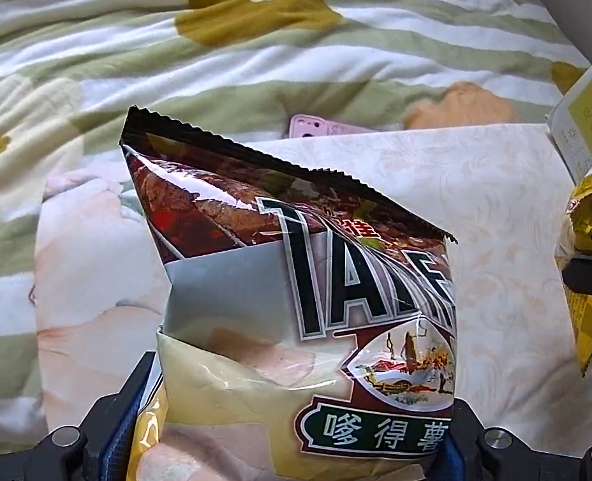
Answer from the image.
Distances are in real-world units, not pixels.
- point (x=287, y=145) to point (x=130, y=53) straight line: 37.9 cm
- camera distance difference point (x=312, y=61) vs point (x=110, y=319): 32.1 cm
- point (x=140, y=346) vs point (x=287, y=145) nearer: Point (x=140, y=346)
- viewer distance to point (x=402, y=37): 57.9 cm
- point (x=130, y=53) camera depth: 47.7 cm
